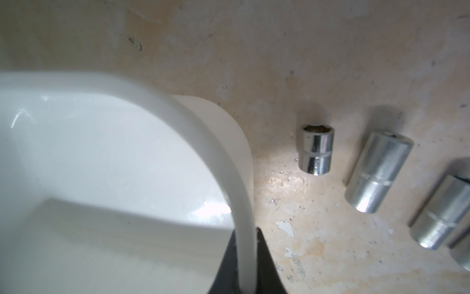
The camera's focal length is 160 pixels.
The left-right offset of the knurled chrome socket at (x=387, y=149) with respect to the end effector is eight centimetres to the right.
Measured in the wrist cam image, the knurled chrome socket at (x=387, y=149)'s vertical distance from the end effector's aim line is five centimetres up.
